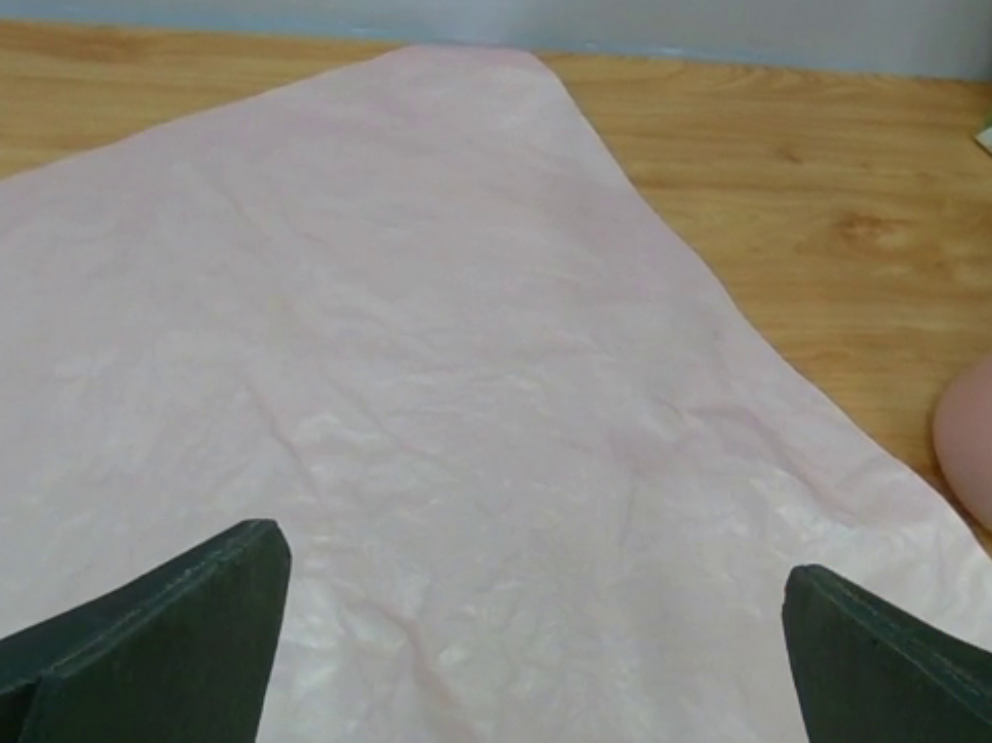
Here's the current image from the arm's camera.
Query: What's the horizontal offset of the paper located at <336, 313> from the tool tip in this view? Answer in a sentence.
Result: The horizontal offset in the image from the tool tip to the paper located at <336, 313> is 109 millimeters left.
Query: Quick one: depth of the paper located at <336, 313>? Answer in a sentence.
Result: Along the camera's viewing axis, the paper located at <336, 313> is 477 millimeters out.
